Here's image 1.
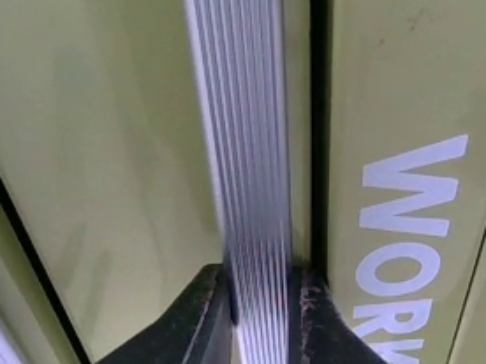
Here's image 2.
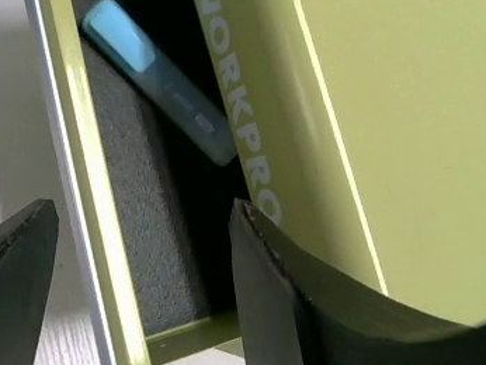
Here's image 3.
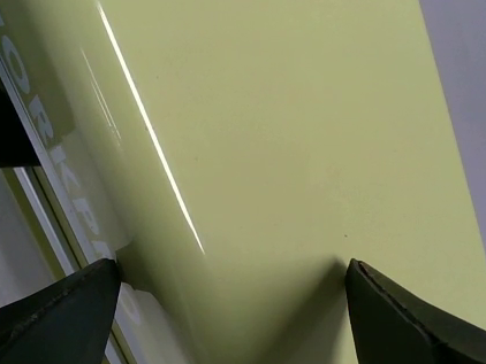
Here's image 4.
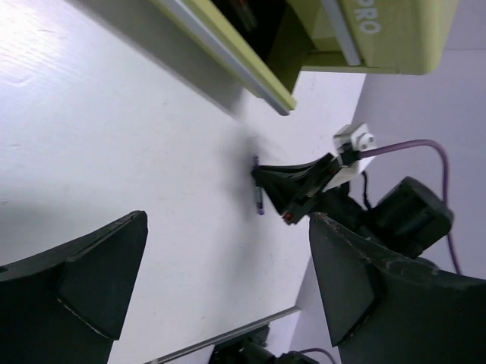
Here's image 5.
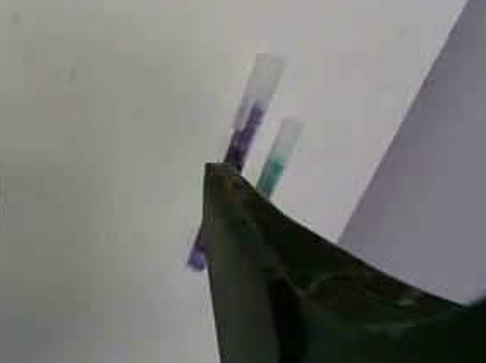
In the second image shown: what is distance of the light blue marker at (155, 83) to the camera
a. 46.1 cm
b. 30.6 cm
b
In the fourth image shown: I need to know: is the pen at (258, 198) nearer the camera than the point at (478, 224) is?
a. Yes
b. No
a
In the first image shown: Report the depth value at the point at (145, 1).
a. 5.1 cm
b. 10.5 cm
b
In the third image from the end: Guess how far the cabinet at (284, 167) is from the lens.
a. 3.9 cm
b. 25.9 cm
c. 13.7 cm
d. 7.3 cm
c
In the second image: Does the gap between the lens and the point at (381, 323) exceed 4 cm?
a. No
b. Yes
b
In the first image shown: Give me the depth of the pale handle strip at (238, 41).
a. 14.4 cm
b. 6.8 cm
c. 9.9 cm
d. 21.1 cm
c
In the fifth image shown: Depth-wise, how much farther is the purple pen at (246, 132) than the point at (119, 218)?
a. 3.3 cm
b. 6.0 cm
b
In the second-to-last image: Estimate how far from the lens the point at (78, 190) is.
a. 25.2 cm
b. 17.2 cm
a
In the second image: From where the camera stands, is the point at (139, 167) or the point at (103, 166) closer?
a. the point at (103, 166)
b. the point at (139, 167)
a
